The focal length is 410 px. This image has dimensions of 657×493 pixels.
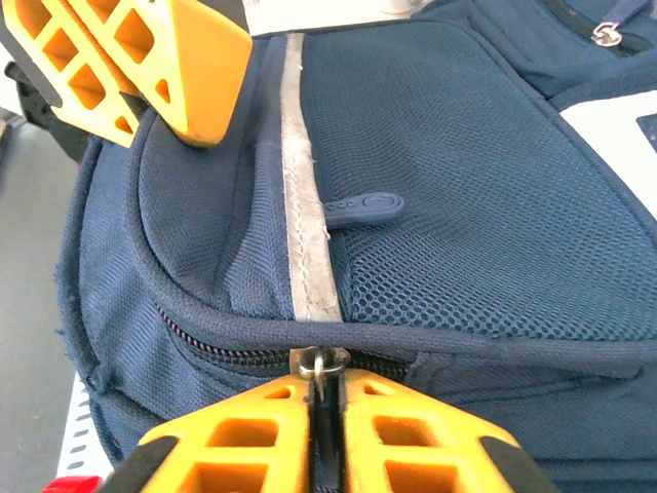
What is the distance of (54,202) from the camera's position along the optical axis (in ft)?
1.617

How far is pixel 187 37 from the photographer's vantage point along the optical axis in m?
0.101

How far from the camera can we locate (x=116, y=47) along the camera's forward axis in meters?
0.105

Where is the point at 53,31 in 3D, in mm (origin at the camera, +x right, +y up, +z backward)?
(-74, 58, -110)

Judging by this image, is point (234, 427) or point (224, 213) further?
point (224, 213)

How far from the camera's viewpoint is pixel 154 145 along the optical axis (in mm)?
106

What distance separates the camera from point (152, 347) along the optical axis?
106 millimetres

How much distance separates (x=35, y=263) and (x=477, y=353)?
19.97 inches

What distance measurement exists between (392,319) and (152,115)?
0.276 ft

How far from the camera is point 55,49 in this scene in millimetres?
113

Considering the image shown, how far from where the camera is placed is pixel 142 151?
105 mm

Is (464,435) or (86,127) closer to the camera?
(464,435)

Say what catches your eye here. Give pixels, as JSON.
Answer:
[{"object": "bag", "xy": [462, 175]}]

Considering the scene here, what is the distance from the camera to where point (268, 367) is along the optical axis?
3.71 inches

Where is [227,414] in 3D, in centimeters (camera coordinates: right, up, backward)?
(-1.7, -3.0, -7.1)

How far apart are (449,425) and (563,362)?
0.148 ft

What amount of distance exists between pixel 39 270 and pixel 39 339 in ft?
0.298
